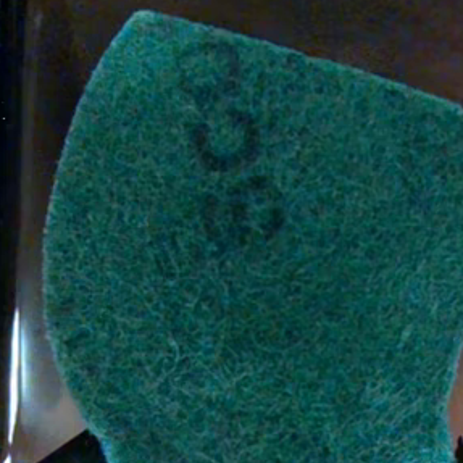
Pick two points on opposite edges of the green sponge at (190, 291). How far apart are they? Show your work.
Actual size: about 5.9 cm
Edge pixels: (46, 245), (452, 377)
Size in pixels = sqrt((452 - 46)^2 + (377 - 245)^2) = 427 px
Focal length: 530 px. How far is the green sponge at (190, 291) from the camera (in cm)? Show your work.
Distance from the camera = focal length * actual size / size in pixels = 530 * 5.9 / 427 = 7.3 cm
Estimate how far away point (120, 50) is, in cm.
6.6
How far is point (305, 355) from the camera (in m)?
0.073
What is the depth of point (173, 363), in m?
0.073
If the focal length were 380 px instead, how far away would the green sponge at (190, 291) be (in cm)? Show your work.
Distance from the camera = focal length * actual size / size in pixels = 380 * 5.9 / 427 = 5.3 cm
